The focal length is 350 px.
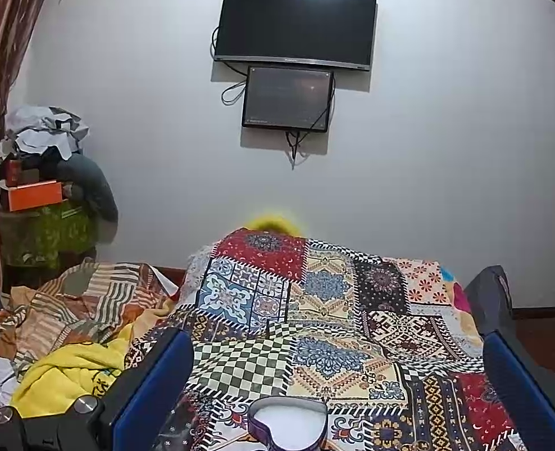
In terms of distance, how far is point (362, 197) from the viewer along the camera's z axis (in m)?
1.640

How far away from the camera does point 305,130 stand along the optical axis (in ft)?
5.004

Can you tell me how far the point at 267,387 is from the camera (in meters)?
0.453

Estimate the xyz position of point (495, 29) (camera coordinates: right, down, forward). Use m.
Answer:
(1.099, -1.067, 1.340)

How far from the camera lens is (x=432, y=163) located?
155.9cm

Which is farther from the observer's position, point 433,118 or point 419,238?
point 419,238

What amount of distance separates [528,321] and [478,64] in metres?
1.576

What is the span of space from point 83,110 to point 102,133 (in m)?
0.204

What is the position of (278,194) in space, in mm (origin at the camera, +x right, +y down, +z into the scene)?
(6, -148, 1677)

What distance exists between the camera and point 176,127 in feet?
5.376

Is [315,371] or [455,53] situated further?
[455,53]

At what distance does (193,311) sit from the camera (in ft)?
2.312

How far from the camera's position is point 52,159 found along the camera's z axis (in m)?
1.361

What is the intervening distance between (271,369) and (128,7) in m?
1.935

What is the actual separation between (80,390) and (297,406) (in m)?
0.369

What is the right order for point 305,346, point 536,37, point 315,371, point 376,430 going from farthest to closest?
point 536,37 > point 305,346 > point 315,371 > point 376,430

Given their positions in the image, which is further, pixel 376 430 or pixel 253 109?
pixel 253 109

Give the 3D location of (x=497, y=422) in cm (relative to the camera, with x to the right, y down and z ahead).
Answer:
(28.3, 26.7, 33.7)

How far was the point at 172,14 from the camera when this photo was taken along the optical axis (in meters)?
1.502

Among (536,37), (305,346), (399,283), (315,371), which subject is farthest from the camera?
(536,37)

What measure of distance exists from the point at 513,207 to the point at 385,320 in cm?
131.8

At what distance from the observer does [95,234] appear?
1760 mm

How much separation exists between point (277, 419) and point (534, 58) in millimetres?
2055
